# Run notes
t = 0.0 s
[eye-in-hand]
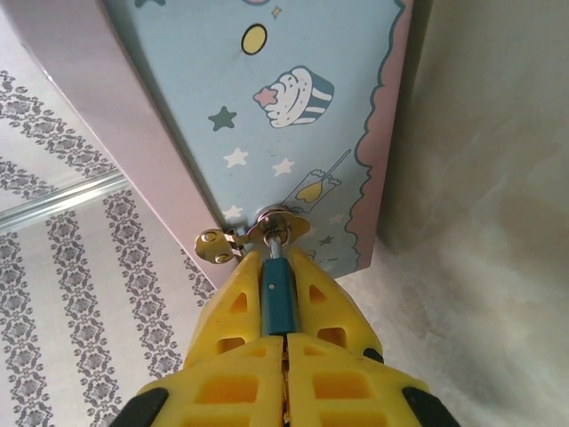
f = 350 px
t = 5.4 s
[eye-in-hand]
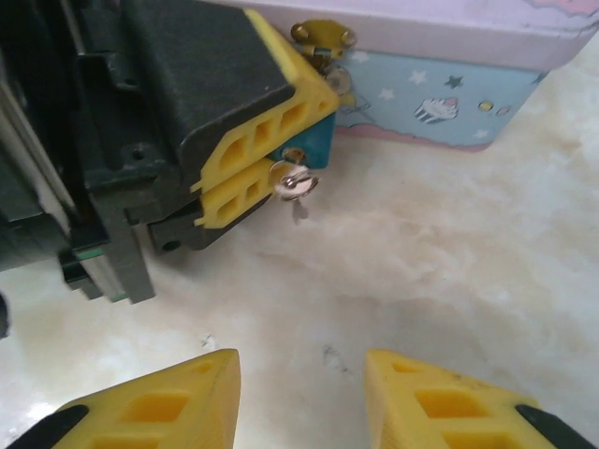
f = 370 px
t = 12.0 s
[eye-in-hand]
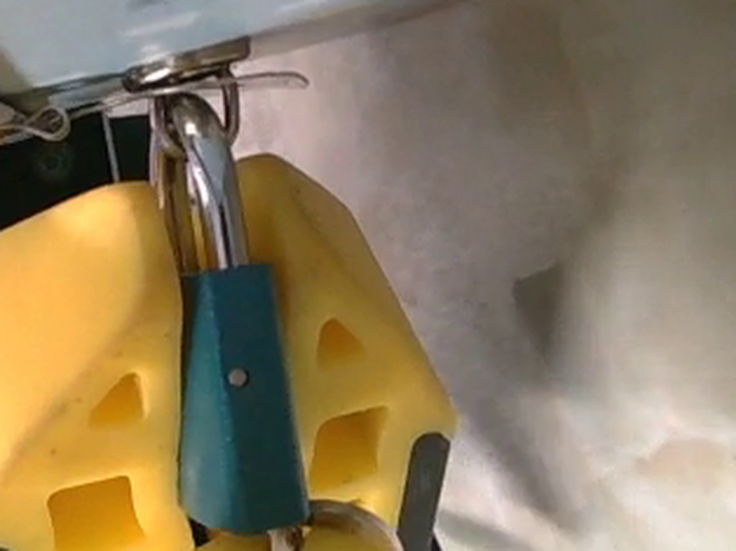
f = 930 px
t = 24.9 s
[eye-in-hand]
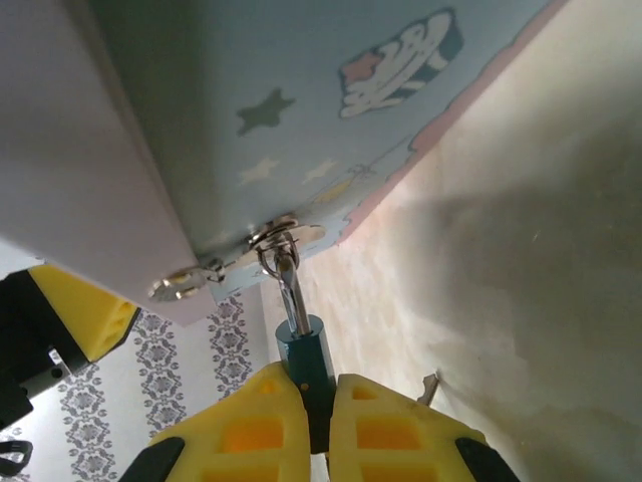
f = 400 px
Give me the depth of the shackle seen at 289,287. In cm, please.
8.2
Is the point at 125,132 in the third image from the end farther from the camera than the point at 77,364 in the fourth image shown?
No.
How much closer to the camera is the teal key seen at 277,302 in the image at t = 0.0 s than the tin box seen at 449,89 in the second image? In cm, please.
4.4
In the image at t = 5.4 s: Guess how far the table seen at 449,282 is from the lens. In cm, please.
16.0
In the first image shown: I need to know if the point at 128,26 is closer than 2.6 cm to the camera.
No.
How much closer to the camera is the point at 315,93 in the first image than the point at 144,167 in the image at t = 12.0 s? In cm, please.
9.2
